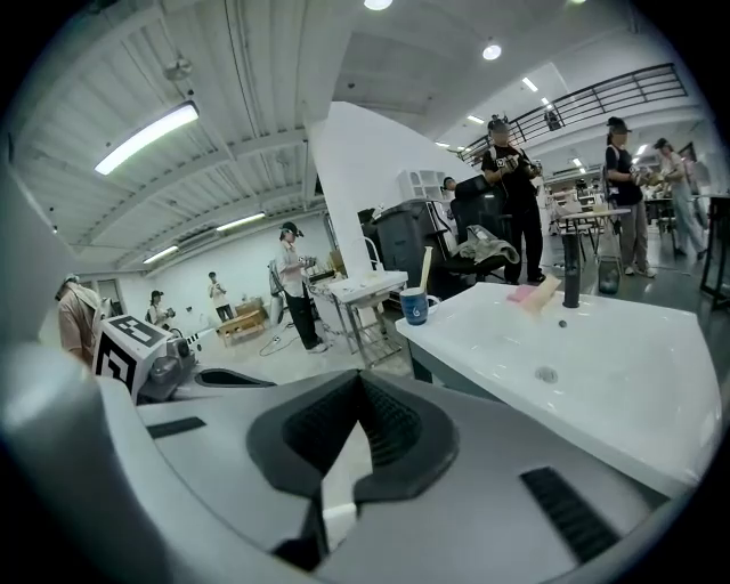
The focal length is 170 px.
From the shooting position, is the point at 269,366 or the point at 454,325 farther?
the point at 269,366

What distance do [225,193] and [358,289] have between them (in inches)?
135.05

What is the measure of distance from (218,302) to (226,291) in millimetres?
401

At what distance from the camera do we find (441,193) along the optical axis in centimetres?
279.9

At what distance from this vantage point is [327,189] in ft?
5.455

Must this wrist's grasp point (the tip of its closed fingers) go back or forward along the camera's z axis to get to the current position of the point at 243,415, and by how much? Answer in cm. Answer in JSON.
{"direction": "back", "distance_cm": 5.0}

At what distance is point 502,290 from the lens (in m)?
0.493

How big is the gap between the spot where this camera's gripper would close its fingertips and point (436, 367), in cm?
35.5

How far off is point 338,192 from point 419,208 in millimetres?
836

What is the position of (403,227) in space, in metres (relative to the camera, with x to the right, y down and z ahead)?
(0.348, -0.536, 1.449)

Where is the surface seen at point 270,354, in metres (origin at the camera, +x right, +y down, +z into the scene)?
(-1.368, 0.971, 2.288)

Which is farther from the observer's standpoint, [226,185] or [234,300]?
[234,300]

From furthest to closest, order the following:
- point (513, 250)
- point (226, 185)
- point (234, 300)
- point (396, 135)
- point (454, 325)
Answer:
point (234, 300) → point (396, 135) → point (226, 185) → point (513, 250) → point (454, 325)

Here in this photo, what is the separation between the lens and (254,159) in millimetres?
1997

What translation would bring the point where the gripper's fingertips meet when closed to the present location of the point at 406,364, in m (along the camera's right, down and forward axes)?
(0.378, 0.601, 1.288)

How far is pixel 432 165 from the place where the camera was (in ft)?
9.332

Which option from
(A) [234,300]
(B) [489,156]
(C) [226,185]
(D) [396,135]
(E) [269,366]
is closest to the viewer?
(B) [489,156]

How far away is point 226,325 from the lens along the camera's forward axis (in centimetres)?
329.4

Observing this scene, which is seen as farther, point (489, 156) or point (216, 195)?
point (216, 195)

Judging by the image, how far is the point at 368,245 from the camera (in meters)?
1.927

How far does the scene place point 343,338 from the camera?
2226 mm

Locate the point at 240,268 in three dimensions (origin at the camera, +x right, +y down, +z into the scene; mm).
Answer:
(-3369, -545, 4123)

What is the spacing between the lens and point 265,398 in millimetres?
71

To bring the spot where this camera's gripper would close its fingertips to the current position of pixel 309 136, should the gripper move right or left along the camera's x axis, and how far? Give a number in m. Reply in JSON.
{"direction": "left", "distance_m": 0.631}

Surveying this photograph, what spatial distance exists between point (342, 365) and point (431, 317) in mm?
1423

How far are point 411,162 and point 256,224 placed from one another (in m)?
4.106

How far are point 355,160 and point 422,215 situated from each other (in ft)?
5.799
